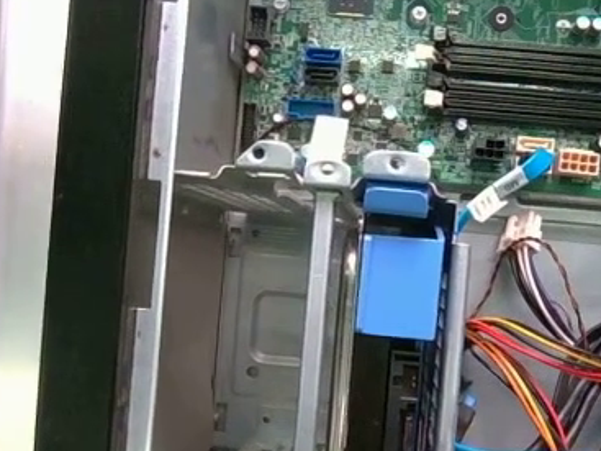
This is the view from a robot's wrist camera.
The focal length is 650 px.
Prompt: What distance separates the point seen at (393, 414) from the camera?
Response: Roughly 16.8 cm.

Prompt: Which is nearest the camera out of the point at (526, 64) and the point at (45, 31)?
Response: The point at (526, 64) is closest.

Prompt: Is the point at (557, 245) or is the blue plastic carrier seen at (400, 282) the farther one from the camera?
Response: The point at (557, 245) sits farther back.

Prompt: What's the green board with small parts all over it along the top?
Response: A computer motherboard

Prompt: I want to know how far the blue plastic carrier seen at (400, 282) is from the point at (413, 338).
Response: That's roughly 1.6 cm.

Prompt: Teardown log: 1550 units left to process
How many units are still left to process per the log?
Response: There are 1550 units left to process.

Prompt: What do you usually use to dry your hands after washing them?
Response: A towel

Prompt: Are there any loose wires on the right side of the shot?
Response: Yes, a bundle of coloured wires runs along the lower right.

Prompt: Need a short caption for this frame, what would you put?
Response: An open desktop computer case with its motherboard, drive bay and loose cables in view.

